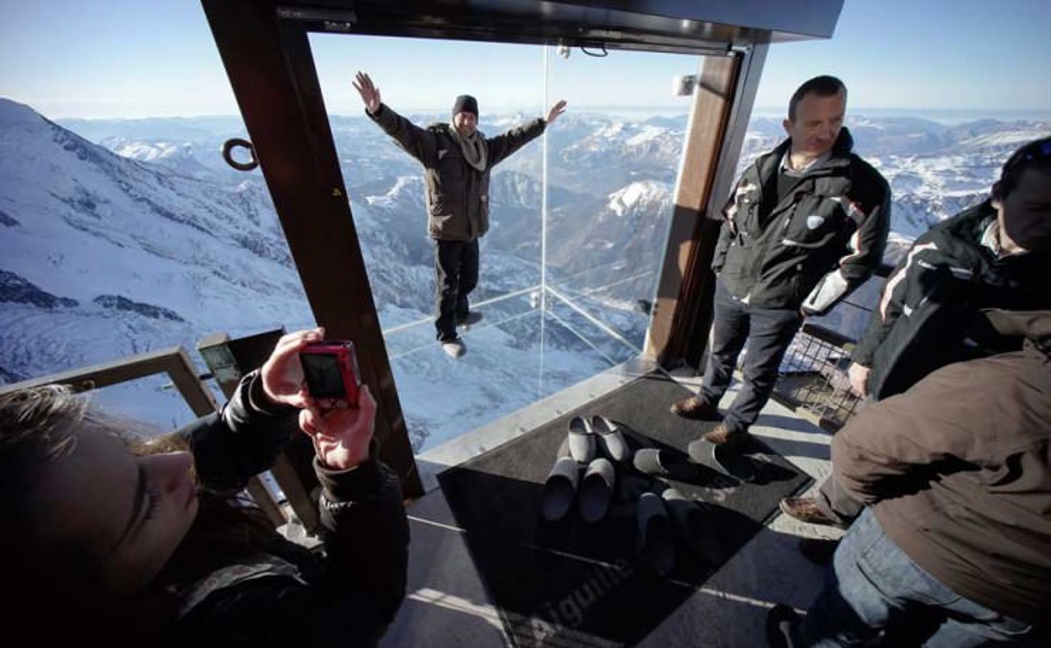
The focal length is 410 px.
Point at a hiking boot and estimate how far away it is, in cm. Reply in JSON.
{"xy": [807, 510], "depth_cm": 136.4}
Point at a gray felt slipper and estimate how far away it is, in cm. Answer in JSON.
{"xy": [655, 533], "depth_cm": 130.2}
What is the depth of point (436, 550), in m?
1.310
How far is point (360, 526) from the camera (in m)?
0.655
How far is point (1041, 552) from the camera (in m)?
0.683
